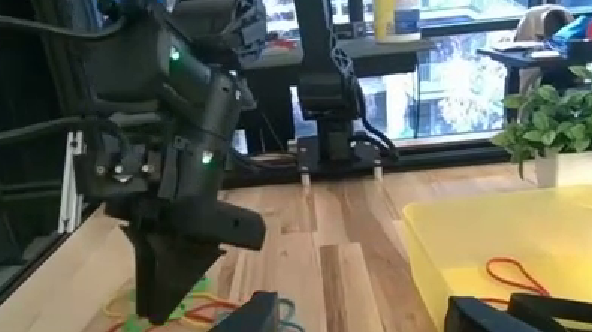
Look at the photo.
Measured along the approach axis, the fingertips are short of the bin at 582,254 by 0.32 m.
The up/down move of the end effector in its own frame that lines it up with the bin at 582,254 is 0.13 m down.
